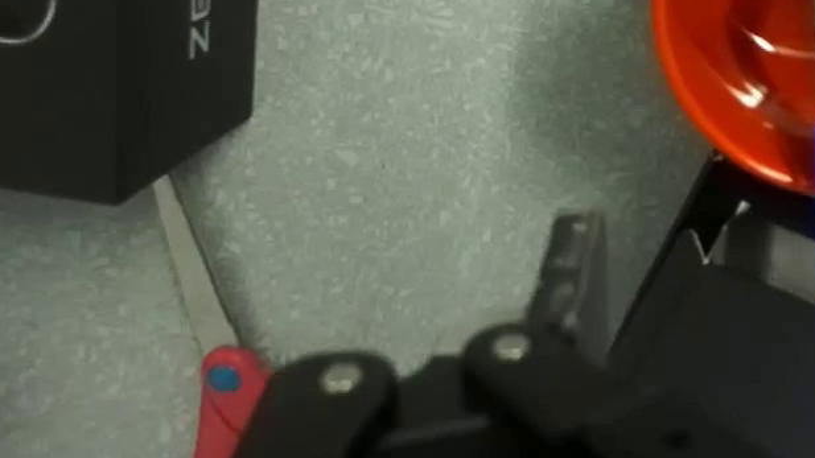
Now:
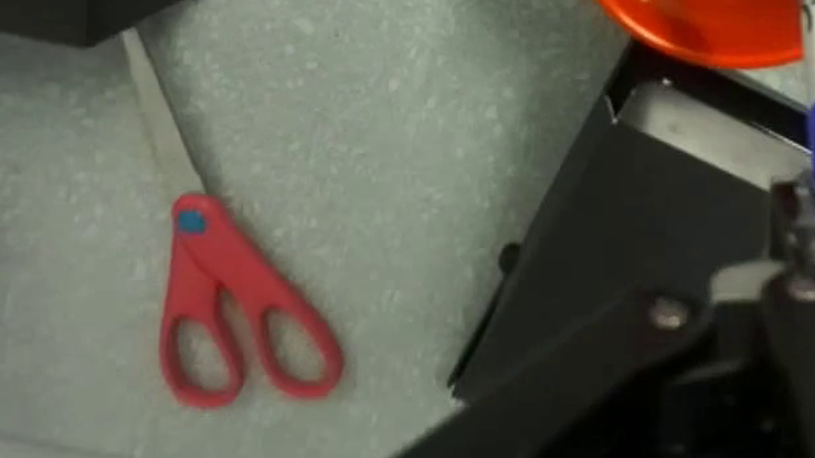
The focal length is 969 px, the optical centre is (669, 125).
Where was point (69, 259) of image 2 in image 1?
[87, 422]
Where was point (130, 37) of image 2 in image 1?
[160, 183]
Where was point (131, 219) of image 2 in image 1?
[156, 376]
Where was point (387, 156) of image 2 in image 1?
[438, 296]
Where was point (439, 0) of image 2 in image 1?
[494, 125]
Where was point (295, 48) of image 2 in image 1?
[337, 183]
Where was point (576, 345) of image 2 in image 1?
on the gripper
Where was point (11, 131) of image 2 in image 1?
[27, 285]
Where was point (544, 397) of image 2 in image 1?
on the gripper
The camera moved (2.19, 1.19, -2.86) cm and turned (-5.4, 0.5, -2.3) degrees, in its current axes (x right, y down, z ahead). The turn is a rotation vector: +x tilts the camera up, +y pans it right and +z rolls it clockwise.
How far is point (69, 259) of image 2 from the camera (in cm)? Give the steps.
In image 1: (87, 422)
Lens distortion: small
Without the rotation = (87, 422) rotated by (5.4, -0.5, 2.3) degrees = (79, 303)
Parallax in y = 303 − 259 = 44 px
Pixels from centre = 303 − 125 = 178 px
Depth = (focal length × move down − pixels from centre × move ahead) / parallax = (969 × 1.19 − 178 × (-2.86)) / 44 = (1153.11 − (-509.08)) / 44 = 1662.19 / 44 = 37.8 cm
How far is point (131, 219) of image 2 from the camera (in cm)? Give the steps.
In image 1: (156, 376)
Lens distortion: small
Without the rotation = (156, 376) rotated by (5.4, -0.5, 2.3) degrees = (147, 261)
Parallax in y = 261 − 219 = 42 px
Pixels from centre = 261 − 125 = 136 px
Depth = (focal length × move down − pixels from centre × move ahead) / parallax = (969 × 1.19 − 136 × (-2.86)) / 42 = (1153.11 − (-388.96)) / 42 = 1542.07 / 42 = 36.7 cm
